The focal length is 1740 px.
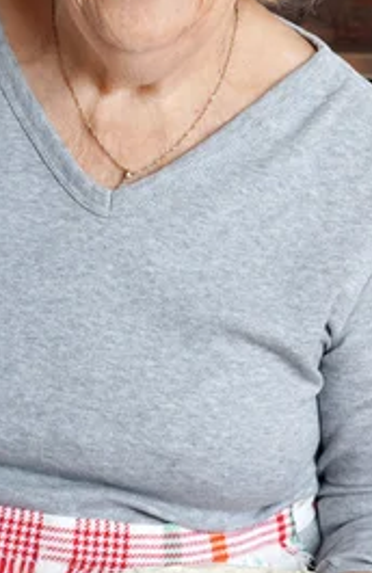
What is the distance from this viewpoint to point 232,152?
135 cm

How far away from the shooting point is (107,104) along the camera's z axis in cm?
139

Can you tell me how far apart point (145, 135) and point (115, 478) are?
27cm

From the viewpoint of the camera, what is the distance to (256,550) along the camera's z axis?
137 centimetres

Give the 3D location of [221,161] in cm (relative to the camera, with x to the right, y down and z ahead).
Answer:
(3, -10, 135)

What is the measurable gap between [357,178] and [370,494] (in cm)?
25

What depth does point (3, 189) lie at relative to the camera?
1.33 meters

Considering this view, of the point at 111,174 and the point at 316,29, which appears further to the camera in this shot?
the point at 316,29

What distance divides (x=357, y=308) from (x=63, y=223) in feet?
0.77

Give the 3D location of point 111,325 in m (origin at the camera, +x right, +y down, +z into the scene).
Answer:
(-0.06, 0.03, 1.30)

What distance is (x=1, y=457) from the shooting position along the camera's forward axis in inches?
51.7

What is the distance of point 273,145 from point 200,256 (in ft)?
0.37

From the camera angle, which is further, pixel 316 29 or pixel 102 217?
pixel 316 29

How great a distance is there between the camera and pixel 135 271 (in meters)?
1.31

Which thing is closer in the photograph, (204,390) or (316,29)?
(204,390)

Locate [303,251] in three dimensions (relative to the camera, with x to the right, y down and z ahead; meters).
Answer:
(0.09, -0.03, 1.33)

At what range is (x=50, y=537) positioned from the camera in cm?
132

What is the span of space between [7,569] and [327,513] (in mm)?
266

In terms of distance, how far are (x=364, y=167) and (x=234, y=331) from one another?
163 millimetres

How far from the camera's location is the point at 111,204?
1319mm

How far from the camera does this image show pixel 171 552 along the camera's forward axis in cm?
133
